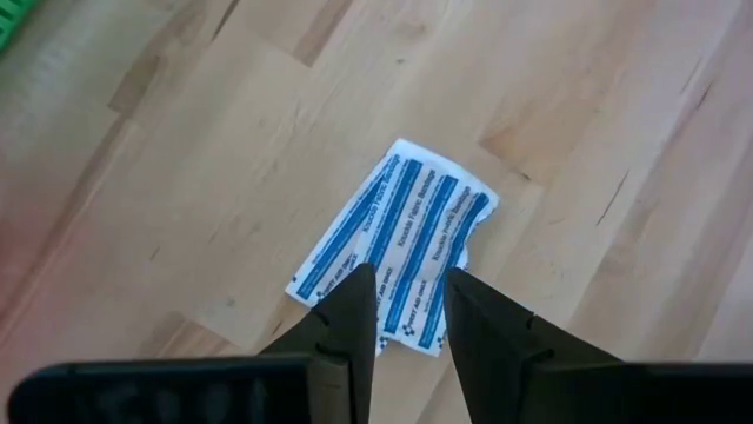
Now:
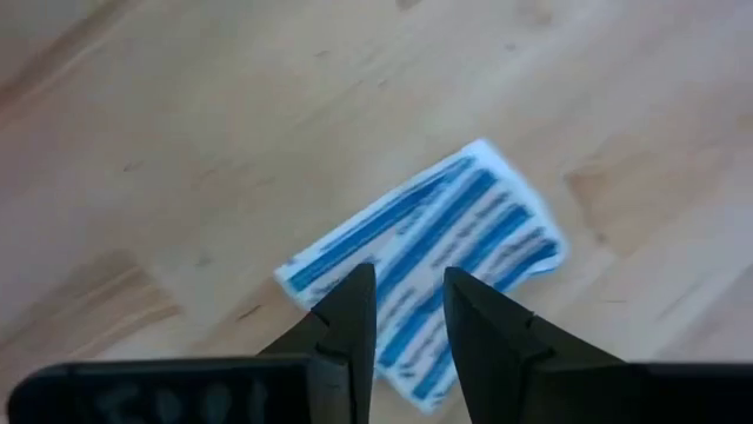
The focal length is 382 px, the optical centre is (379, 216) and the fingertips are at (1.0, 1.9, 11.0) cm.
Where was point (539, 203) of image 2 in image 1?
[460, 169]
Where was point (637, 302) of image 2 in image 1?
[573, 216]
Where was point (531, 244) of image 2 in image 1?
[467, 202]
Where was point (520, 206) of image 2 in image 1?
[447, 177]
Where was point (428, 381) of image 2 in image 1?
[428, 331]
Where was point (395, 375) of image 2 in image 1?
[401, 334]
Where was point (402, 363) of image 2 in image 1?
[403, 325]
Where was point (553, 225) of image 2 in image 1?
[477, 182]
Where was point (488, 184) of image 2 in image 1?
[417, 169]
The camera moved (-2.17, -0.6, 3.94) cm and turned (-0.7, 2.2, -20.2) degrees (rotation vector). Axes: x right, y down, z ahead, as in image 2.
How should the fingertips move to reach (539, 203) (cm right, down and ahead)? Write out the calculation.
Same point in image 1: (460, 169)
Lens distortion: small
Without the rotation = (460, 169) rotated by (0.7, -2.2, 20.2) degrees = (457, 193)
Disparity in x = 457 - 539 = -82 px
Pixels from centre = 457 - 379 = 78 px
Depth = (focal length * move right - pixels from centre * move ahead) / disparity = (382 * (-2.17) - 78 * 3.94) / (-82) = (-828.94 - 307.32) / (-82) = -1136.26 / (-82) = 13.9 cm
Right of the camera = (x - centre x) * depth / focal length = (539 - 379) * 13.9 / 382 = 5.8 cm
Down from the camera = (y - centre y) * depth / focal length = (203 - 216) * 13.9 / 382 = -0.5 cm
Offset = (right, down, depth) - fingertips = (5.8, -0.5, 13.9) - (1.0, 1.9, 11.0) = (4.8, -2.4, 2.9) cm
Would the fingertips close on that exact spot? no
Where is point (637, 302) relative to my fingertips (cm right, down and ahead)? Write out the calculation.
Same point in image 1: (573, 216)
Lens distortion: small
Without the rotation = (573, 216) rotated by (0.7, -2.2, 20.2) degrees = (544, 275)
Disparity in x = 544 - 637 = -93 px
Pixels from centre = 544 - 379 = 165 px
Depth = (focal length * move right - pixels from centre * move ahead) / disparity = (382 * (-2.17) - 165 * 3.94) / (-93) = (-828.94 - 650.1) / (-93) = -1479.04 / (-93) = 15.9 cm
Right of the camera = (x - centre x) * depth / focal length = (637 - 379) * 15.9 / 382 = 10.7 cm
Down from the camera = (y - centre y) * depth / focal length = (302 - 216) * 15.9 / 382 = 3.6 cm
Offset = (right, down, depth) - fingertips = (10.7, 3.6, 15.9) - (1.0, 1.9, 11.0) = (9.7, 1.7, 4.9) cm
Would the fingertips close on that exact spot? no
